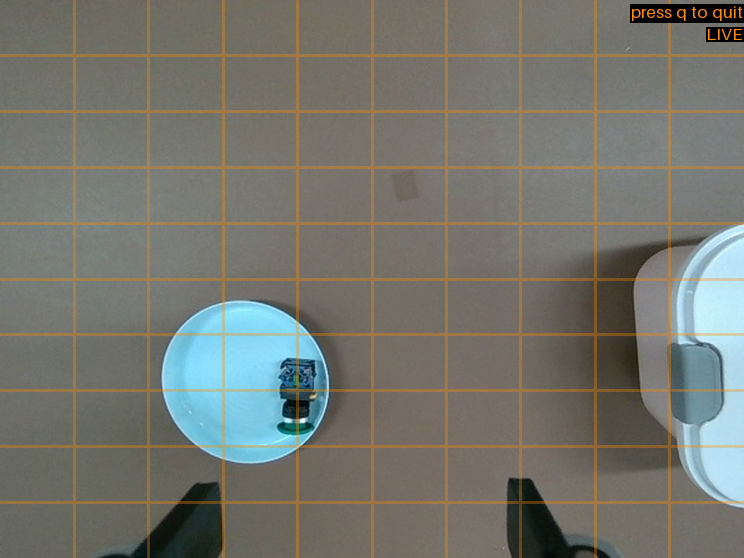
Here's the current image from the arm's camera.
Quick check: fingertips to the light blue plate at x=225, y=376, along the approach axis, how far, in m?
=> 0.38
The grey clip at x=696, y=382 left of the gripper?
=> no
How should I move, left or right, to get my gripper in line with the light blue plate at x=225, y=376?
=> left
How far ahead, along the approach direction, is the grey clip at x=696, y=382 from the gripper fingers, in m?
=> 0.21
